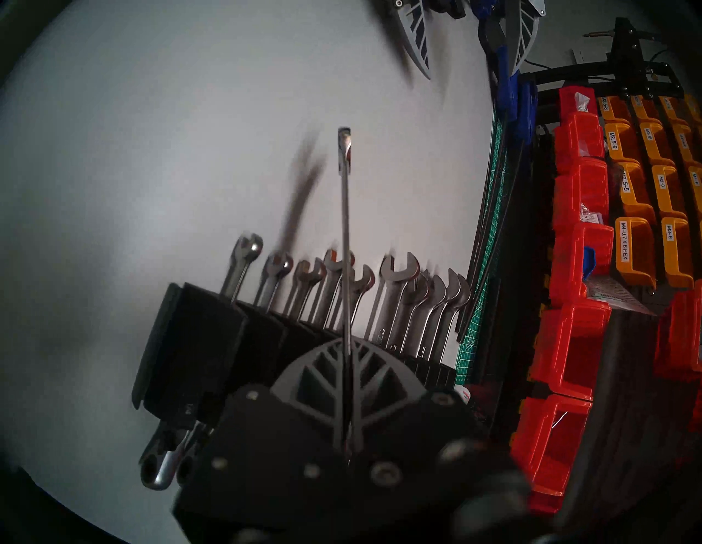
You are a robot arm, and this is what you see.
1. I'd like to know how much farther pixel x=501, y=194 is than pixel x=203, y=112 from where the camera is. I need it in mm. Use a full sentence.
Relative to the camera, pixel x=501, y=194 is deeper than pixel x=203, y=112 by 289 mm.
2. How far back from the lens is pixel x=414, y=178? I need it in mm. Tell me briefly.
In camera coordinates, pixel x=414, y=178 has a depth of 232 mm.
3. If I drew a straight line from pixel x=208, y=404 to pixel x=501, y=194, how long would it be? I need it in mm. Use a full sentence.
The direct distance between pixel x=208, y=404 and pixel x=501, y=194 works out to 461 mm.
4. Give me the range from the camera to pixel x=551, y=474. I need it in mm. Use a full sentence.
The distance between the camera and pixel x=551, y=474 comes out to 243 mm.
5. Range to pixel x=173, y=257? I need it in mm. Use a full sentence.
The distance between the camera and pixel x=173, y=257 comes out to 109 mm.
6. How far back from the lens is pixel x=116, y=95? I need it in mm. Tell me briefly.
The range from the camera to pixel x=116, y=95 is 86 mm.
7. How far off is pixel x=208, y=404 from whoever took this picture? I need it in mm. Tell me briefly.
Along the camera's viewing axis, pixel x=208, y=404 is 100 mm out.
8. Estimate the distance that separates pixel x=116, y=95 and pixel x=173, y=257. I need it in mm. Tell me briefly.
The straight-line distance between pixel x=116, y=95 and pixel x=173, y=257 is 73 mm.
